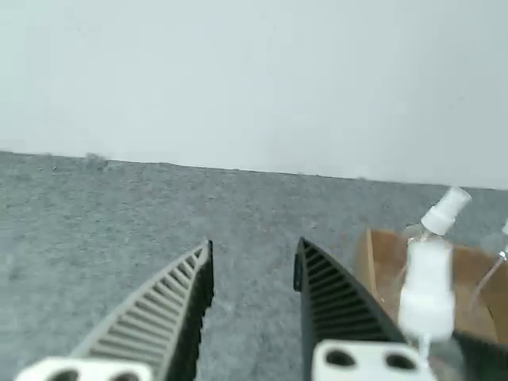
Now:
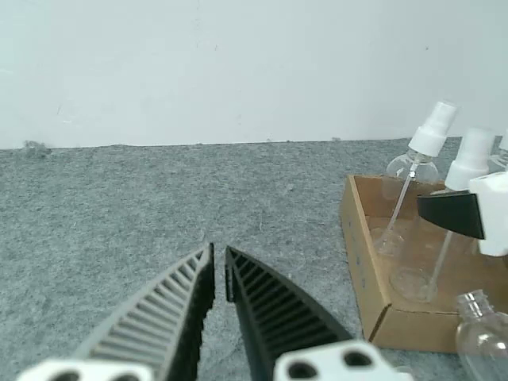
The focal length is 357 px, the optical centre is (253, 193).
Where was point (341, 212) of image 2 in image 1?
[356, 256]
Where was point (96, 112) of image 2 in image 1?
[149, 130]
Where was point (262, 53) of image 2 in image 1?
[303, 95]
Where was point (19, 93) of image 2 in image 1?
[85, 108]
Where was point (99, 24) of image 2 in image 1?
[161, 58]
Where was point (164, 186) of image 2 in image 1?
[202, 209]
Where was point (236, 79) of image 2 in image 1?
[276, 115]
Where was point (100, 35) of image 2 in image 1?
[161, 67]
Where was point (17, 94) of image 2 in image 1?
[83, 109]
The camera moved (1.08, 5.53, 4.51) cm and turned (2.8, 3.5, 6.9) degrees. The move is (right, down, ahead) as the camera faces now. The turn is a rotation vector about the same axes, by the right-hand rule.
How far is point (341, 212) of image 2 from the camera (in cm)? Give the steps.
Match in image 1: (356, 256)
Lens distortion: small
Without the rotation = (356, 256) rotated by (-2.8, -3.5, -6.9) degrees = (341, 261)
Disparity in y = 261 - 212 = 49 px
Pixels from centre = 261 - 193 = 68 px
Depth = (focal length · move down - pixels from centre · move ahead) / disparity = (357 · 5.53 - 68 · 4.51) / 49 = (1974.21 - 306.68) / 49 = 1667.53 / 49 = 34.0 cm
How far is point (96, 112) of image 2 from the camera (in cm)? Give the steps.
Match in image 1: (149, 130)
Lens distortion: small
Without the rotation = (149, 130) rotated by (-2.8, -3.5, -6.9) degrees = (120, 161)
Disparity in y = 161 - 112 = 49 px
Pixels from centre = 161 - 193 = -32 px
Depth = (focal length · move down - pixels from centre · move ahead) / disparity = (357 · 5.53 - (-32) · 4.51) / 49 = (1974.21 - (-144.32)) / 49 = 2118.53 / 49 = 43.2 cm
